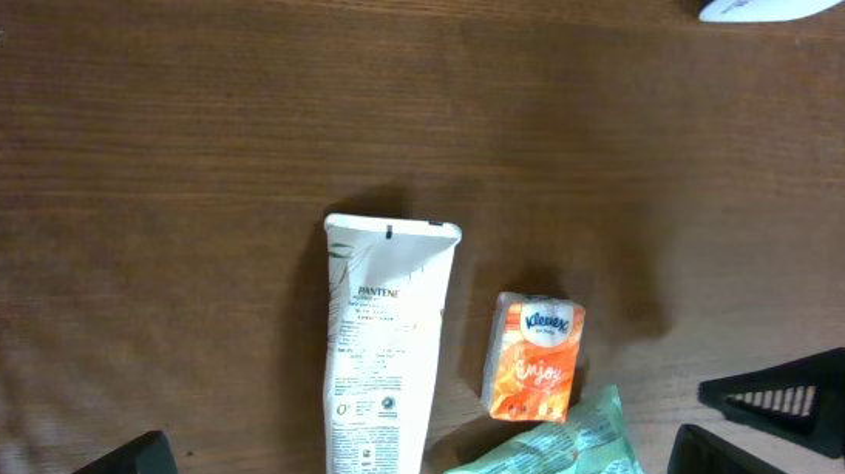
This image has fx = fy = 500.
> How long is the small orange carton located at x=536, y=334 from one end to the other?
7.8cm
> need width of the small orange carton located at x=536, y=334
5.3cm
